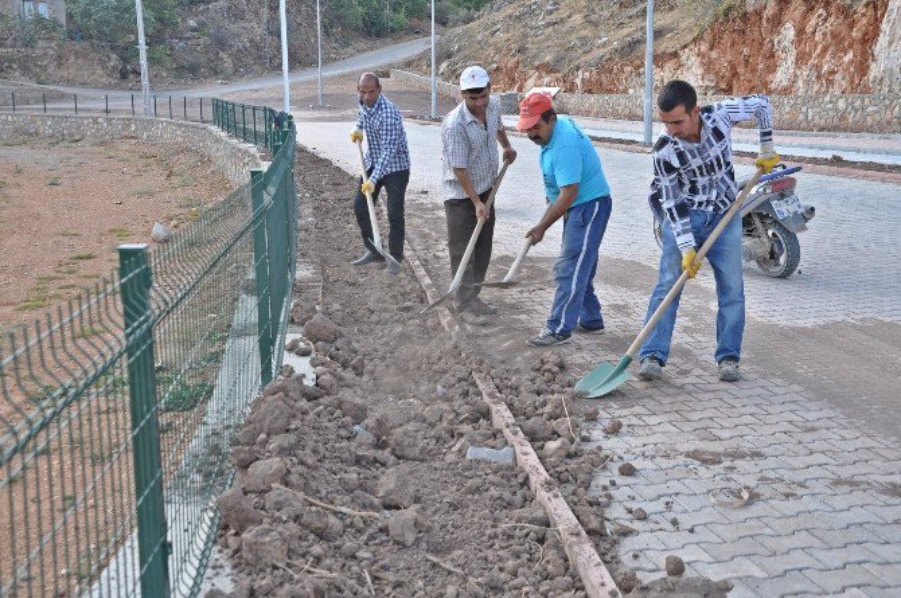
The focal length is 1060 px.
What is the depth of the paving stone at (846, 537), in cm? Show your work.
Edges: (809, 531), (892, 528)
Actual size ~ 33.9 cm
Apparent size = sqrt((892 - 809)**2 + (531 - 528)**2) = 83 px
Depth = focal length * actual size / apparent size = 1060 * 33.9 / 83 = 432.9 cm
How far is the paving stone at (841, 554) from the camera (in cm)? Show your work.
Edges: (813, 558), (881, 550)
Actual size ~ 26.7 cm
Apparent size = sqrt((881 - 813)**2 + (558 - 550)**2) = 68 px
Depth = focal length * actual size / apparent size = 1060 * 26.7 / 68 = 416.2 cm
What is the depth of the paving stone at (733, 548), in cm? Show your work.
Edges: (705, 551), (765, 548)
Actual size ~ 23.7 cm
Apparent size = sqrt((765 - 705)**2 + (551 - 548)**2) = 60 px
Depth = focal length * actual size / apparent size = 1060 * 23.7 / 60 = 418.7 cm
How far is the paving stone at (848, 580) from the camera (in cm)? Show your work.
Edges: (818, 582), (890, 582)
Actual size ~ 26.8 cm
Apparent size = 890 - 818 = 72 px
Depth = focal length * actual size / apparent size = 1060 * 26.8 / 72 = 394.6 cm
